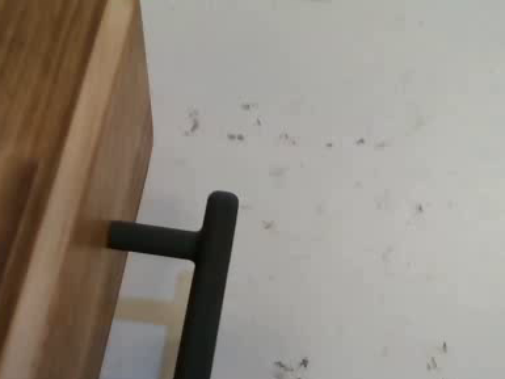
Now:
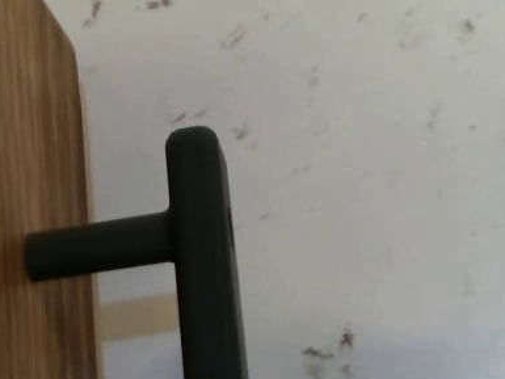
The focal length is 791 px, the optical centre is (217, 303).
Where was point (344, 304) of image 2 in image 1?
[308, 342]
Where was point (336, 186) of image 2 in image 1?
[320, 273]
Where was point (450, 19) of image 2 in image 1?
[412, 200]
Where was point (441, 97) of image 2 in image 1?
[396, 241]
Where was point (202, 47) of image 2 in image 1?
[257, 169]
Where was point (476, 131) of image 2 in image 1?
[412, 266]
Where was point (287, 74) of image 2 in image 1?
[307, 200]
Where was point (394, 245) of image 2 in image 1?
[347, 316]
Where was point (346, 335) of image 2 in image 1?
[304, 360]
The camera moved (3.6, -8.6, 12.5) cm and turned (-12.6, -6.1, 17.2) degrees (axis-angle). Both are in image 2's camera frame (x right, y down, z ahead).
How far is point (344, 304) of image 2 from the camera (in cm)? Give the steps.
In image 1: (308, 342)
Lens distortion: small
Without the rotation = (308, 342) rotated by (12.6, 6.1, -17.2) degrees = (377, 125)
Shift in y = 125 − 304 = -179 px
Pixels from centre = 125 − 303 = -178 px
Depth = (focal length × move down − pixels from centre × move ahead) / shift = (791 × (-8.6) − (-178) × 12.5) / (-179) = (-6802.6 − (-2225)) / (-179) = -4577.6 / (-179) = 25.6 cm
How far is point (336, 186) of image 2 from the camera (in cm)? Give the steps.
In image 1: (320, 273)
Lens distortion: small
Without the rotation = (320, 273) rotated by (12.6, 6.1, -17.2) degrees = (370, 50)
Shift in y = 50 − 186 = -136 px
Pixels from centre = 50 − 303 = -253 px
Depth = (focal length × move down − pixels from centre × move ahead) / shift = (791 × (-8.6) − (-253) × 12.5) / (-136) = (-6802.6 − (-3162.5)) / (-136) = -3640.1 / (-136) = 26.8 cm
